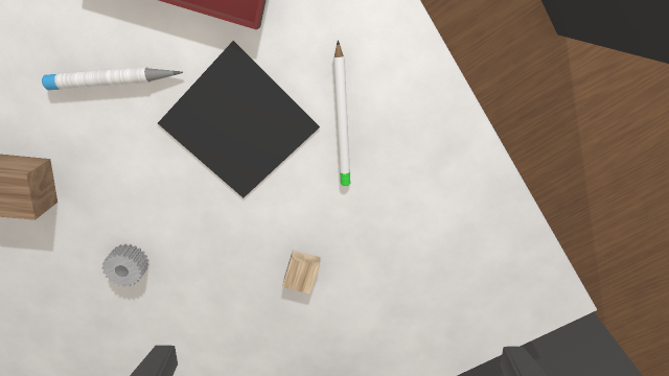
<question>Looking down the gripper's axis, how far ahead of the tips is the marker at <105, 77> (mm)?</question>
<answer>293 mm.</answer>
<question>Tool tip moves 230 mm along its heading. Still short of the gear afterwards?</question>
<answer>Yes.</answer>
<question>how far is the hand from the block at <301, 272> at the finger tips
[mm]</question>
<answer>344 mm.</answer>
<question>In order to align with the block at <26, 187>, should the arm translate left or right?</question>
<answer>Left.</answer>
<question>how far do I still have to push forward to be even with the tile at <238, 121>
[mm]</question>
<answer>304 mm.</answer>
